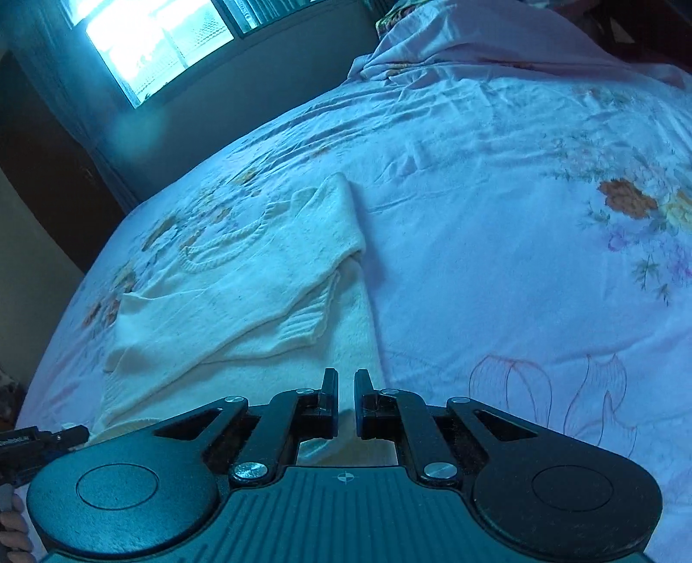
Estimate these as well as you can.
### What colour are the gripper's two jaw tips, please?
The gripper's two jaw tips are black.

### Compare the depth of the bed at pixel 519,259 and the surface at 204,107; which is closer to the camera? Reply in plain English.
The nearer one is the bed at pixel 519,259.

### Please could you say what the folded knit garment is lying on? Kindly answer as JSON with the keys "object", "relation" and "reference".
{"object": "folded knit garment", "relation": "on", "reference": "bed with a floral sheet"}

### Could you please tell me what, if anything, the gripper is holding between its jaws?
The gripper isn't holding anything between its jaws.

